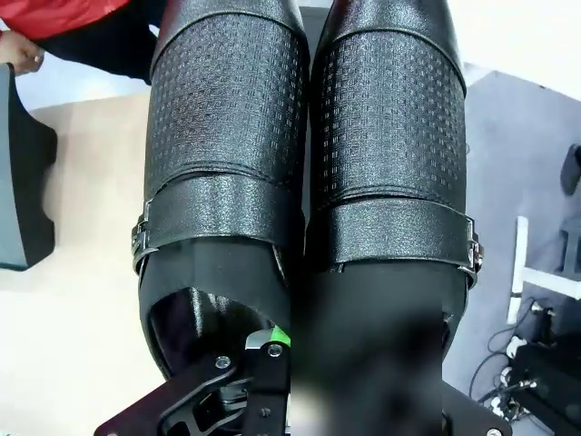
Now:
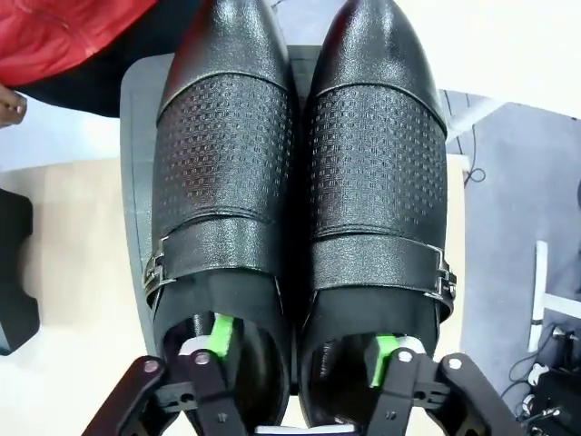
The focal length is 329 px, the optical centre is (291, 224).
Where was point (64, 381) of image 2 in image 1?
[73, 300]
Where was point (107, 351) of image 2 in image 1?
[119, 265]
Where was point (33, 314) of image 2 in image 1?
[49, 235]
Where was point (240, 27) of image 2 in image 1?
out of view
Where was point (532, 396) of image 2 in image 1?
[510, 369]
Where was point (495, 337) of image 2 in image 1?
[474, 306]
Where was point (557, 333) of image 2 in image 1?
[536, 308]
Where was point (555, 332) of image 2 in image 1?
[533, 307]
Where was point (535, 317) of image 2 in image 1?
[514, 290]
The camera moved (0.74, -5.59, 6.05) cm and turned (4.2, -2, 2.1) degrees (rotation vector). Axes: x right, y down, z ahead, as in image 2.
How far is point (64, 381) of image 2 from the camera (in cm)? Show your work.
In image 1: (73, 300)
Lens distortion: too large to triangulate
Depth by eye ≈ 30.4 cm
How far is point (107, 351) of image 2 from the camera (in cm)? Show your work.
In image 1: (119, 265)
Lens distortion: too large to triangulate
Depth by eye ≈ 30.3 cm
